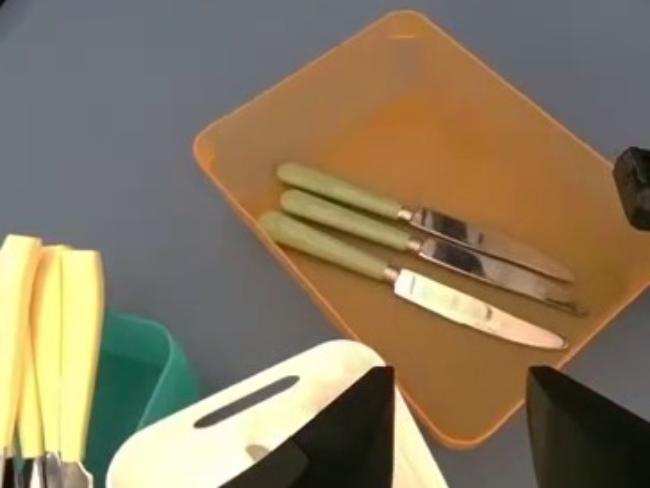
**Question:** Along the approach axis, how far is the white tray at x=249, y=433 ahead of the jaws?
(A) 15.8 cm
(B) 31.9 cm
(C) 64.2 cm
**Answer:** A

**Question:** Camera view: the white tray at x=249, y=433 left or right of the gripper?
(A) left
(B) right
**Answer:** A

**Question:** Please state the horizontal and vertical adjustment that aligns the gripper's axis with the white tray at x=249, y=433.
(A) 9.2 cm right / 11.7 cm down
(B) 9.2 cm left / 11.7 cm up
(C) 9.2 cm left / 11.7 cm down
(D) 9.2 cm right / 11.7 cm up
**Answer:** C

